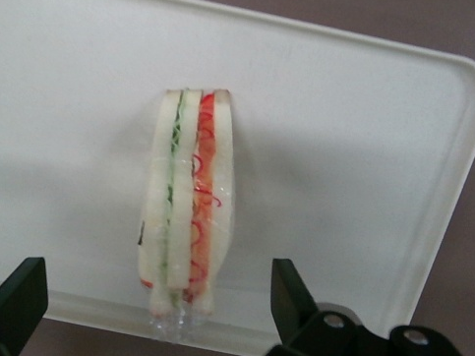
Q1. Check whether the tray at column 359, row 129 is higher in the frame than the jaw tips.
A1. yes

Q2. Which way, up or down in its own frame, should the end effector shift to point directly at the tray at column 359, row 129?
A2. up

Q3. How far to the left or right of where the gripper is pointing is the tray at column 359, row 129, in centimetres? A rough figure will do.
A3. right: 14 cm

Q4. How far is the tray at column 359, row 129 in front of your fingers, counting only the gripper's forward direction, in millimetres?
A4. approximately 124 mm

